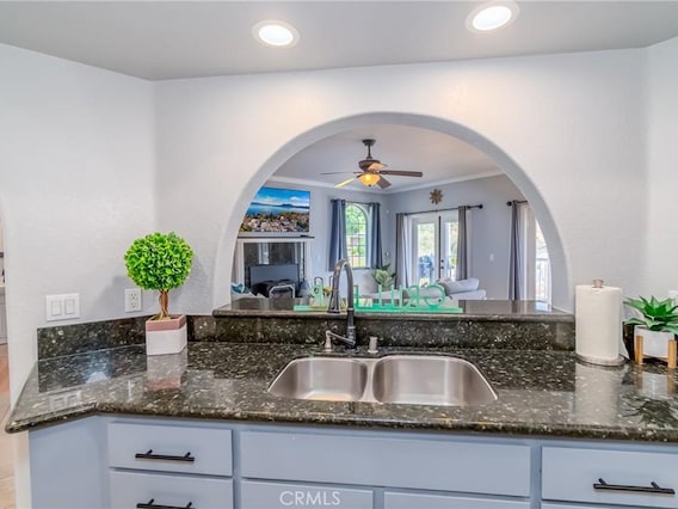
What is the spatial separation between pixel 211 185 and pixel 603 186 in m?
1.79

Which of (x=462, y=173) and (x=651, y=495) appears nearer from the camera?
(x=651, y=495)

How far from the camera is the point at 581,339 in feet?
4.84

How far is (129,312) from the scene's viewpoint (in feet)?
5.86

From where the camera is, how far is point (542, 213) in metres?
1.62

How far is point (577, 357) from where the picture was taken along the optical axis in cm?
148

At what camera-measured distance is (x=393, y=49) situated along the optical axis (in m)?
1.52

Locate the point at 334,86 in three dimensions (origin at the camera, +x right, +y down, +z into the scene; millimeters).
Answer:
(-17, -792, 1709)

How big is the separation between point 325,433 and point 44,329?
134 cm

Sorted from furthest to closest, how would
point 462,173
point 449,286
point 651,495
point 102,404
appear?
point 462,173
point 449,286
point 102,404
point 651,495

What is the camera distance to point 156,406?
113 centimetres

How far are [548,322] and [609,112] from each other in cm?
95

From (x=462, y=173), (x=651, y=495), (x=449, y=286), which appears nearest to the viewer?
(x=651, y=495)

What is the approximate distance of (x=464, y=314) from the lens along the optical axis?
1.66 m

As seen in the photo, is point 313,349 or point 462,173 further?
point 462,173

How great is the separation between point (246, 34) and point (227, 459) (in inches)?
59.6

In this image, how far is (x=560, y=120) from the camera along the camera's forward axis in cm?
156

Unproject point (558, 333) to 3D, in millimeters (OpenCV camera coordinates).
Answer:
(982, 356, 1579)

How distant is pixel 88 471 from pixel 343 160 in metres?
4.45

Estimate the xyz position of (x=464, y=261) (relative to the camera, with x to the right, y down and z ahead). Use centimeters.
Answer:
(227, 12, 640)

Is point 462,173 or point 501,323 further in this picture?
point 462,173

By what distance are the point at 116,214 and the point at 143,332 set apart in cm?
58

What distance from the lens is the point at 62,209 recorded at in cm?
164
